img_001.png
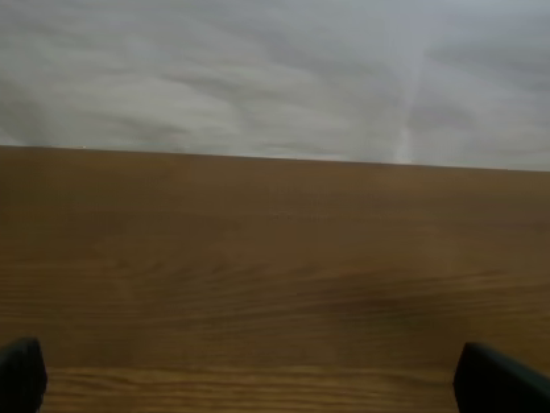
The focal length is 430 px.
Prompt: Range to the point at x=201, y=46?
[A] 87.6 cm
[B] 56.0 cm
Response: B

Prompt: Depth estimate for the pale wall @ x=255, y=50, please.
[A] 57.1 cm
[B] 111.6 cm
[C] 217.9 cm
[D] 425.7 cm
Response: A

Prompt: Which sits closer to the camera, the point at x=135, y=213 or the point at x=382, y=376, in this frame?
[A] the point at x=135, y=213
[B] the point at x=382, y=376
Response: B

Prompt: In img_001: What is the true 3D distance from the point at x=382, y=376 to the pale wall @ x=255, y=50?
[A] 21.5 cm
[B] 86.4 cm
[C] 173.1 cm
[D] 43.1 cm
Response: D

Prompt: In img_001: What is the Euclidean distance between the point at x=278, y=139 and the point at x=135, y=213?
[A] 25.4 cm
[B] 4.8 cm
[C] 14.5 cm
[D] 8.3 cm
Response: A

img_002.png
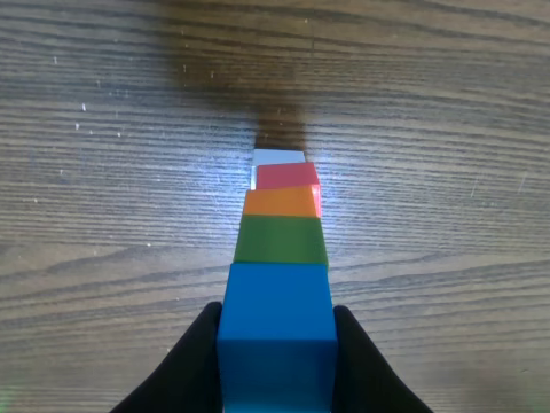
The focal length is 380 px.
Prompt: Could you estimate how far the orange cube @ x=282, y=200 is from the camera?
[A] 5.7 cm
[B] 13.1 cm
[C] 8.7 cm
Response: B

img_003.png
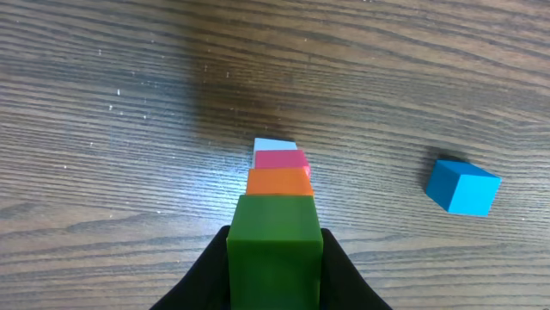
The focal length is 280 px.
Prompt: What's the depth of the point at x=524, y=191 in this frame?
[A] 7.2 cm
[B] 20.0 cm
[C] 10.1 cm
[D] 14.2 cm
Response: B

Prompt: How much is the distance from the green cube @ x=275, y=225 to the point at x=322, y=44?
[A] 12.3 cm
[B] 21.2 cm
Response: A

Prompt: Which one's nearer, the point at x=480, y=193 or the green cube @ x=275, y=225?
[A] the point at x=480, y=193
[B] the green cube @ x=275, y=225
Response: B

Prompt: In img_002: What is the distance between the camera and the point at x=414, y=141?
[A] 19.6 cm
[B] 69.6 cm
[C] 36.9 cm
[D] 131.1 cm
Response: A

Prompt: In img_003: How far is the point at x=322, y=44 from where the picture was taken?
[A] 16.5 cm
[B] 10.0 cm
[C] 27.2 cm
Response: A

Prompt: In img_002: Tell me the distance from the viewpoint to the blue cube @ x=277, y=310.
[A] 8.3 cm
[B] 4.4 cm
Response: A

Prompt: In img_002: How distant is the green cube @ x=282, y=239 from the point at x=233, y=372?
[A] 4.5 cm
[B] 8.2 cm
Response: A

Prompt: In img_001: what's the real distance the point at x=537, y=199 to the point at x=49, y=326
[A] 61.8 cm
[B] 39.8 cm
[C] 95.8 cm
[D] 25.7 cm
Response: A

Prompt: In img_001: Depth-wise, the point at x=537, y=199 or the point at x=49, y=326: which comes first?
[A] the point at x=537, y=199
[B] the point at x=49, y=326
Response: B

